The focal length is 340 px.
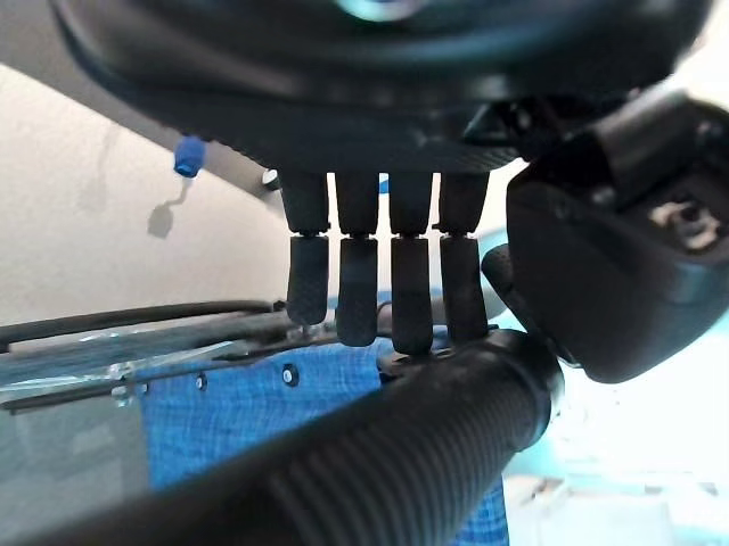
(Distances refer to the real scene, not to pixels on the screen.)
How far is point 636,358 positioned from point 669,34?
5.4cm

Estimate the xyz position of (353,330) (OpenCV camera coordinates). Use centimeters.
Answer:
(-1.1, 1.8, 13.3)

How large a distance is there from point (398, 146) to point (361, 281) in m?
0.072

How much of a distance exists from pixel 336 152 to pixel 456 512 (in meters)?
0.070

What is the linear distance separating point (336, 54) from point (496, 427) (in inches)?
2.71

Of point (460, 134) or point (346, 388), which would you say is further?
point (346, 388)

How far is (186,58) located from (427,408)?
0.065m

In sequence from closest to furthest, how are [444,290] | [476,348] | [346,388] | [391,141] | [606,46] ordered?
[606,46] < [391,141] < [476,348] < [444,290] < [346,388]

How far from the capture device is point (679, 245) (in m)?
0.050

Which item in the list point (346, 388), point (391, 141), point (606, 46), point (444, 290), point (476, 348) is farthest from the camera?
point (346, 388)

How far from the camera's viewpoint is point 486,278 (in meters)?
0.129

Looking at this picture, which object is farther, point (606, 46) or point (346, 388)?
point (346, 388)

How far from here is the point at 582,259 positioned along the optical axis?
2.57 inches

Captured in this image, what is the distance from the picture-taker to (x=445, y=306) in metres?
0.128

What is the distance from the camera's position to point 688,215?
0.169 ft

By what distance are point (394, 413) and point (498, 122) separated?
0.176 ft

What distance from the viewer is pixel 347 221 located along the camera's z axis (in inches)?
5.15

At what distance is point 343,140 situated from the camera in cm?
6.5

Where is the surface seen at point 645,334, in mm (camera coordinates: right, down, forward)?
(47, 9, 63)

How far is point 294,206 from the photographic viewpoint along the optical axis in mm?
129

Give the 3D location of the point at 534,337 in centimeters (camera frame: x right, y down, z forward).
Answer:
(4.1, 1.5, 9.4)

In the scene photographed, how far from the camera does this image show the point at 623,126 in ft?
0.168
